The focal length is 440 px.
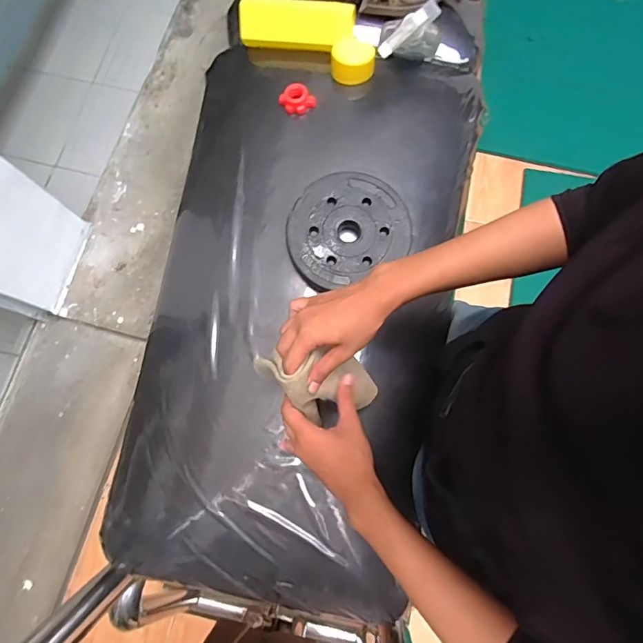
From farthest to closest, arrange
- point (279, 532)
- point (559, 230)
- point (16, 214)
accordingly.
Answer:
point (16, 214), point (279, 532), point (559, 230)

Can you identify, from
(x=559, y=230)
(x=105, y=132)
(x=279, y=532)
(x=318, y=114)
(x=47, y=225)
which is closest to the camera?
(x=559, y=230)

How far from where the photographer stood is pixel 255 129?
26.26 inches

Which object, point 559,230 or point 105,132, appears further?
point 105,132

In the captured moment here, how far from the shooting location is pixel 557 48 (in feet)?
5.025

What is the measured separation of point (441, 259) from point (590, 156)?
181.3cm

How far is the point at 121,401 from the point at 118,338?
177 millimetres

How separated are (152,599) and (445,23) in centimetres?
114.0

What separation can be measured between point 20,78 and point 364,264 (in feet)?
6.283

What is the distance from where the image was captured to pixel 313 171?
65.5 cm

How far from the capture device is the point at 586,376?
0.772ft

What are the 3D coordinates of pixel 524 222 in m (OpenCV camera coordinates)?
(0.176, -0.086, 0.383)

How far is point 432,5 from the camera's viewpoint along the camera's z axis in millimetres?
560

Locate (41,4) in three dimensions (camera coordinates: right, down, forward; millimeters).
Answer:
(-1148, -1298, 1809)

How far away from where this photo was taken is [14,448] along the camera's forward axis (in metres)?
1.205

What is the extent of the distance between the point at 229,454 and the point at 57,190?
1482mm

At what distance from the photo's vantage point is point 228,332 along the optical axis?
24.76 inches

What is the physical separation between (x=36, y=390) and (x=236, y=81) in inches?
40.92

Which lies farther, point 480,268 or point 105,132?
point 105,132

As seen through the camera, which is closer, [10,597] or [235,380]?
[235,380]

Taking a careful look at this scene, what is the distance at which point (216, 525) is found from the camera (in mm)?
595

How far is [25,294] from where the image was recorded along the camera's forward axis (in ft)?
3.717

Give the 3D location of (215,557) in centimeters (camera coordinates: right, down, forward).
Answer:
(-14.3, 32.0, 59.8)
